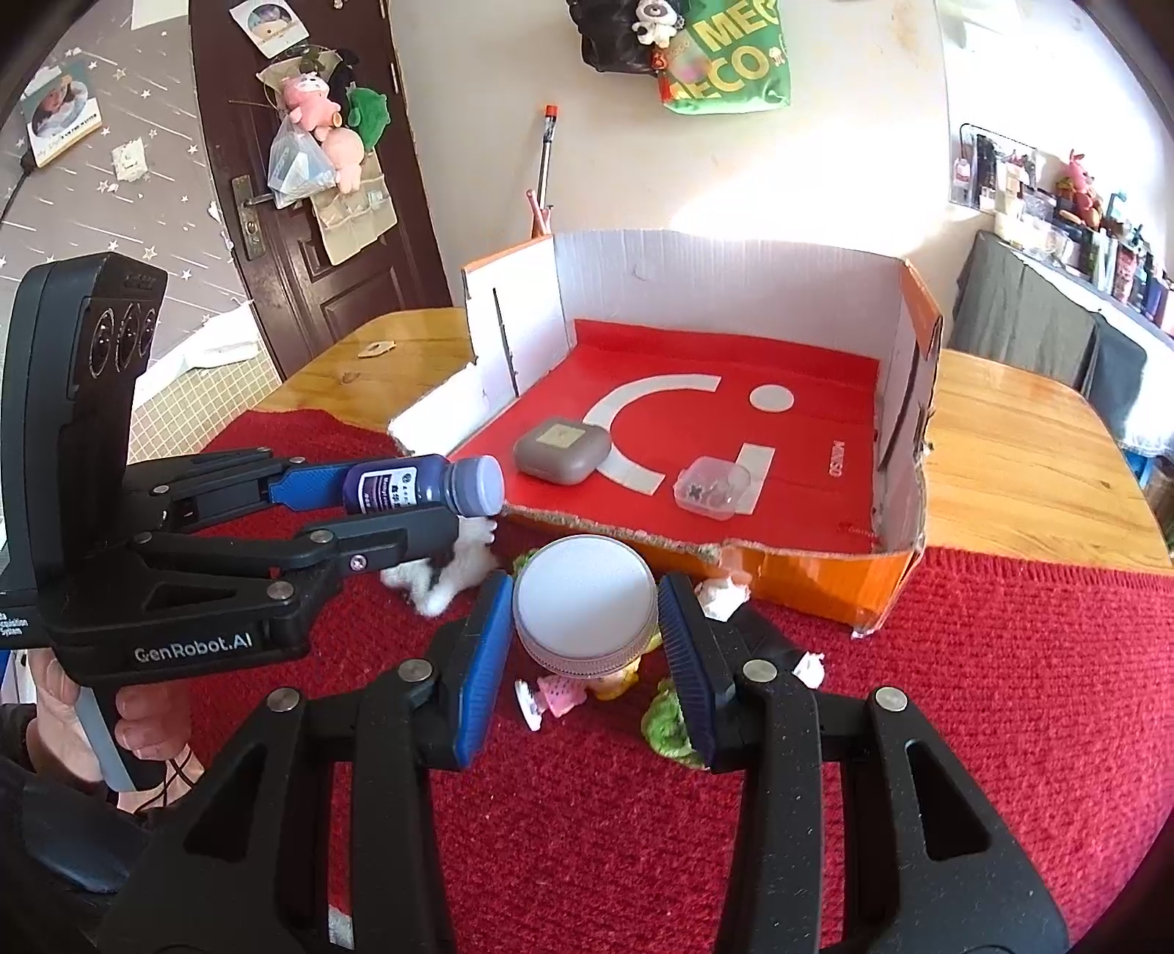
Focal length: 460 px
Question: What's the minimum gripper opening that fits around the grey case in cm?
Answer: 5.1 cm

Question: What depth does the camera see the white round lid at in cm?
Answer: 11.2 cm

